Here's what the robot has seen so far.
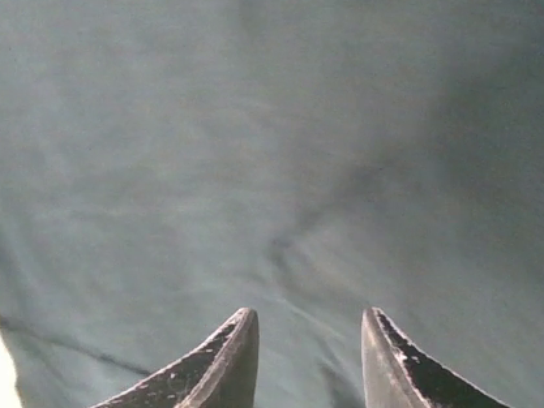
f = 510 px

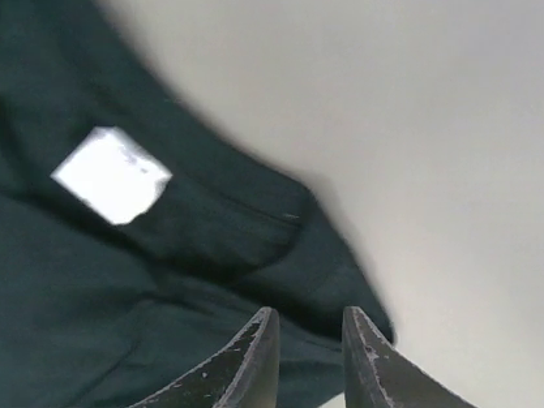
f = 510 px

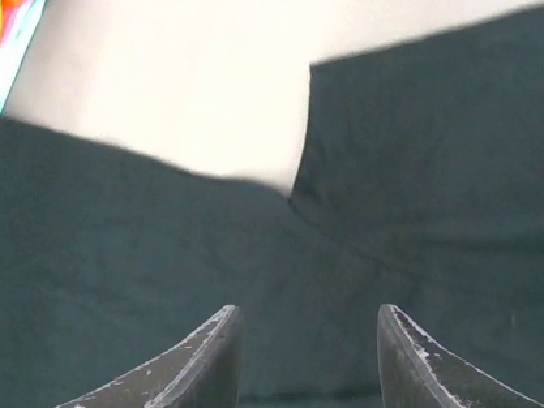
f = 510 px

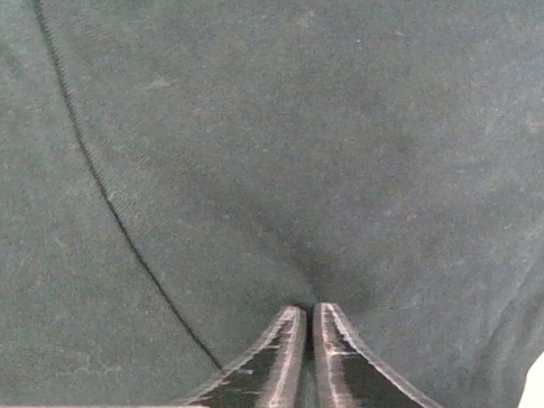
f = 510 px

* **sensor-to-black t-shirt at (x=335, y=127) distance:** 0.136 meters
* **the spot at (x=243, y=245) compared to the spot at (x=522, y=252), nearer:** the spot at (x=243, y=245)
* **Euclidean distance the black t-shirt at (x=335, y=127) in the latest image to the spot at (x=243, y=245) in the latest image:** 0.040 meters
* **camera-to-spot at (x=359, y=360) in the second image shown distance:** 0.100 meters
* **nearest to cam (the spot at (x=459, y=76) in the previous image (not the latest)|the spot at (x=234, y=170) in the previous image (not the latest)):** the spot at (x=459, y=76) in the previous image (not the latest)
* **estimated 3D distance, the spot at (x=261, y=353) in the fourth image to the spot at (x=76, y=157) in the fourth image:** 0.061 meters
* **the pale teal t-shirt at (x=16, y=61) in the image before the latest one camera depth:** 0.509 meters
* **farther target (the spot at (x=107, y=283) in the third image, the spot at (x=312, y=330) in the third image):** the spot at (x=107, y=283) in the third image
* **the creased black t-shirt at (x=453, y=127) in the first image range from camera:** 0.146 meters
